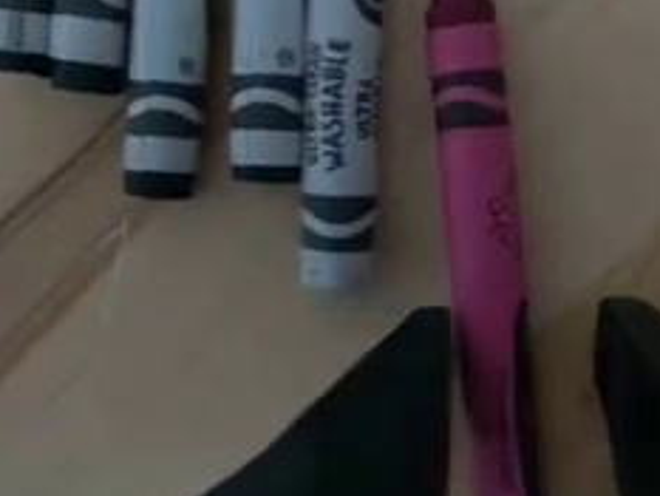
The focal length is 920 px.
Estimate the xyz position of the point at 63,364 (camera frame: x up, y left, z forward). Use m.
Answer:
(-0.015, 0.033, 0.124)

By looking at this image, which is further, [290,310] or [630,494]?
[290,310]

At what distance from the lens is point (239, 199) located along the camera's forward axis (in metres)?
0.114

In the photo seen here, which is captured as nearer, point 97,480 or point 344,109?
point 344,109

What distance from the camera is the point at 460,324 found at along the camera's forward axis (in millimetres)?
105

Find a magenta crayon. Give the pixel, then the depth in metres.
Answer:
(474, 157), 0.100 metres

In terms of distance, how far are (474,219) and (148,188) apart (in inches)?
1.51

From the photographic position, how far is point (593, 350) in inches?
4.18

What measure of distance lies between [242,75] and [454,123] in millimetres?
25

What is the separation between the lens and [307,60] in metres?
0.106

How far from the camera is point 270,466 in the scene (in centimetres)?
6.8

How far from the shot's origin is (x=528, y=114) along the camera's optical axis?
0.339 ft

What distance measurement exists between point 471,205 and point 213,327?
37 millimetres

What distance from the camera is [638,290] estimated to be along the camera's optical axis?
0.104m

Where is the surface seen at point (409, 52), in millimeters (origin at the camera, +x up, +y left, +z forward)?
(23, -9, 105)

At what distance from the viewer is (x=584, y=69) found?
10.1cm
